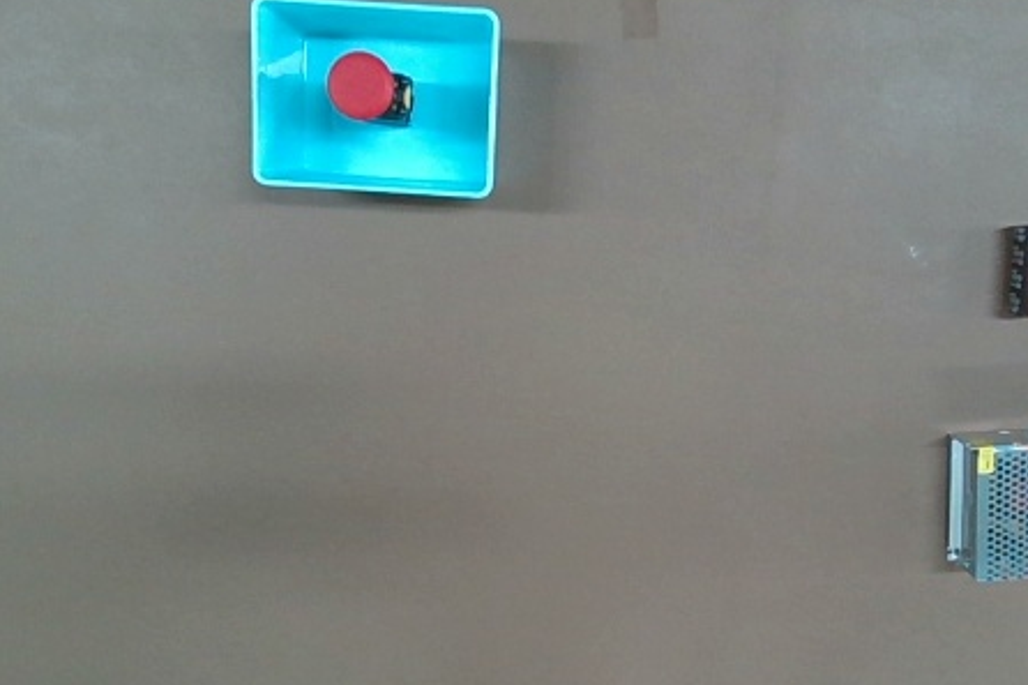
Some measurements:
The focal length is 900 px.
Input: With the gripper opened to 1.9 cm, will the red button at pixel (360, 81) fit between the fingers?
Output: nope
